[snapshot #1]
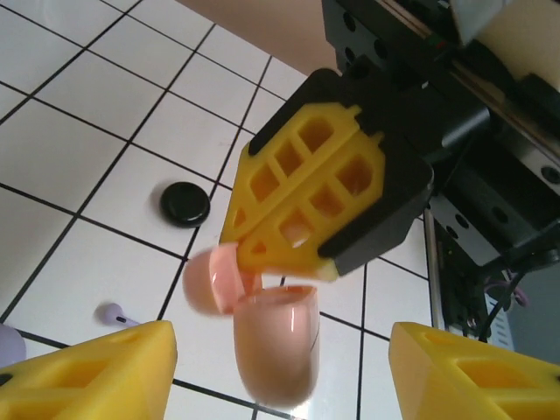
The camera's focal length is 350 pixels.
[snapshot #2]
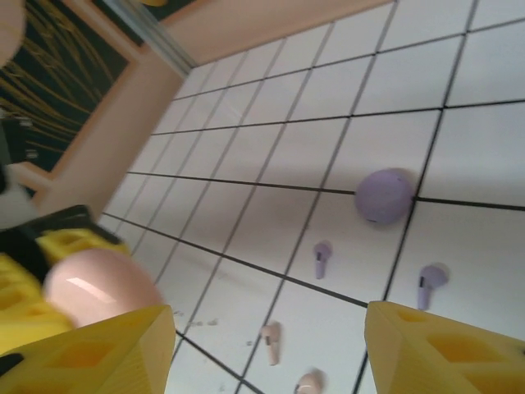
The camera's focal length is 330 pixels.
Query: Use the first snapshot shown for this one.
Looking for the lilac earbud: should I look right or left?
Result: Left.
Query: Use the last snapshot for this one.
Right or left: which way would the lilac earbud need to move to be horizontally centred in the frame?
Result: Left.
